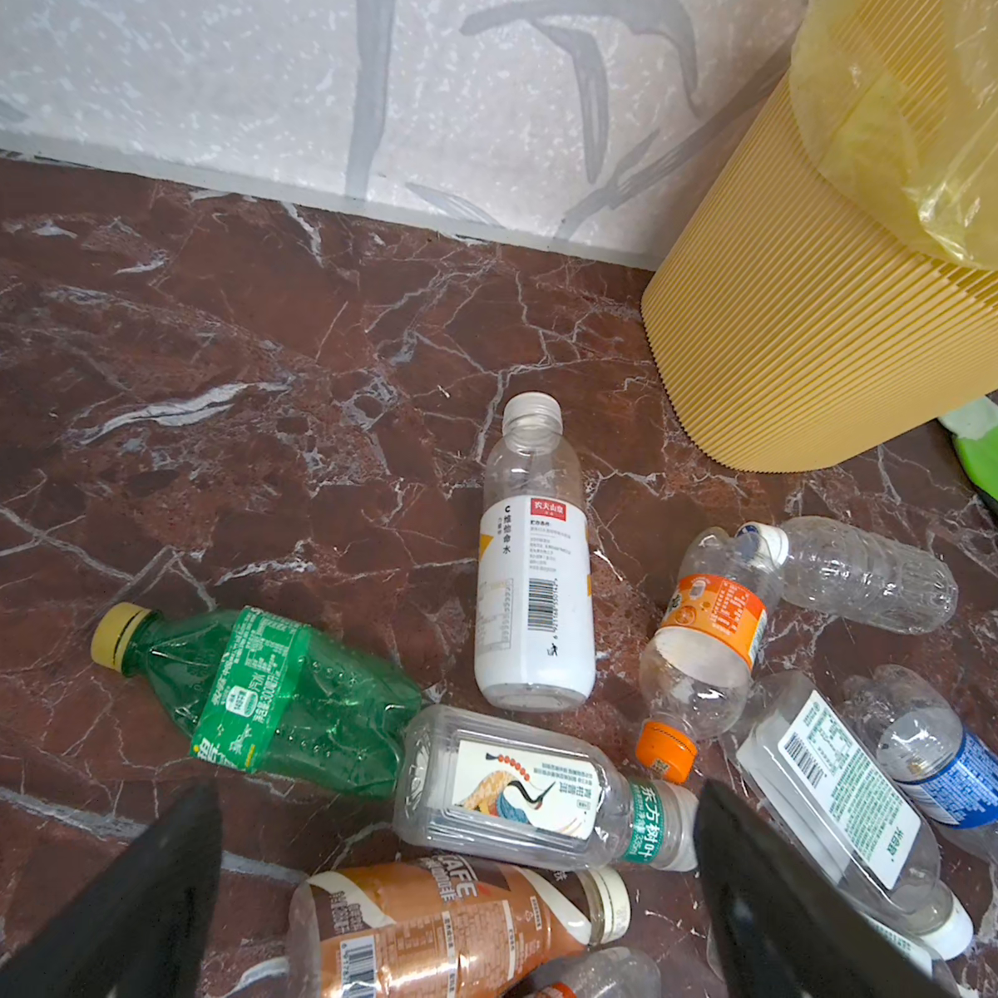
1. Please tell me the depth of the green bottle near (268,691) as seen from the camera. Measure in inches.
10.7in
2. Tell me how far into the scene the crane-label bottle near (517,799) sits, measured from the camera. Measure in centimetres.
26.2cm
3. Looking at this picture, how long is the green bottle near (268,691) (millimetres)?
155mm
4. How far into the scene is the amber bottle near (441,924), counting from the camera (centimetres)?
23.6cm
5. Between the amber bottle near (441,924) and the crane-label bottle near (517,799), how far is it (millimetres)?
57mm
